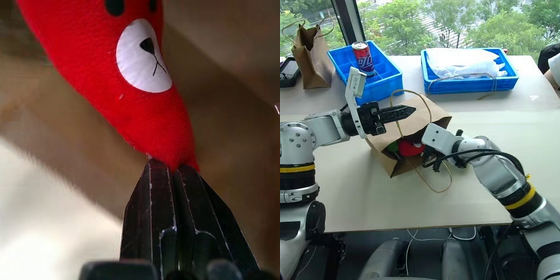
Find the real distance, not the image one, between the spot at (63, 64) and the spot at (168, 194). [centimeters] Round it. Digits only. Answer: 6
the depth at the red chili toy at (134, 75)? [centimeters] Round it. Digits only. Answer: 8
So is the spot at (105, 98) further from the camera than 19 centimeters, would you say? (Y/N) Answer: N
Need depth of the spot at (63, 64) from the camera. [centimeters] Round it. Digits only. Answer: 8
